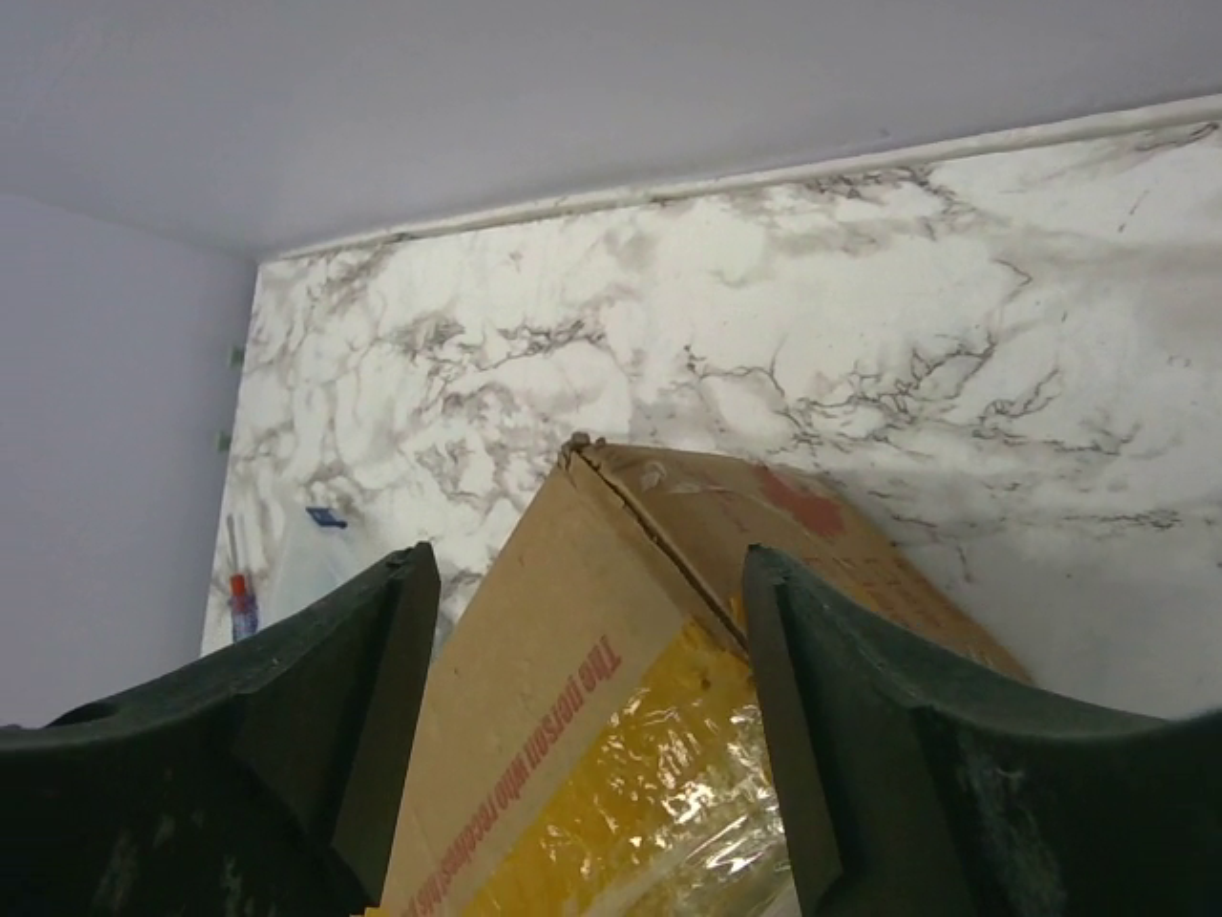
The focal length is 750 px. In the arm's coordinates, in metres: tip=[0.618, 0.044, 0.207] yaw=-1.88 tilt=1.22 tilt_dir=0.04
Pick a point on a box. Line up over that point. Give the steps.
Box: at (587, 774)
Spot straight below the gripper: (915, 583)
Error right in the image ≈ -0.047 m
Error up in the image ≈ -0.053 m
Image right, in the arm's axes = (cos(yaw), sin(yaw)) = (cos(-1.88), sin(-1.88)) = (-0.304, -0.953)
Image up, in the arm's axes = (-sin(yaw), cos(yaw)) = (0.953, -0.304)
Move = error right × image right + error up × image up = -0.047 × (-0.304, -0.953) + (-0.053) × (0.953, -0.304) = (-0.036, 0.061) m
Target = tip + move = (0.618, 0.044) + (-0.036, 0.061) = (0.582, 0.105) m
Length of the move = √((-0.036)² + 0.061²) = 0.071 m
Lined up already (within 0.02 m)? 0.071 ≥ 0.02, so no
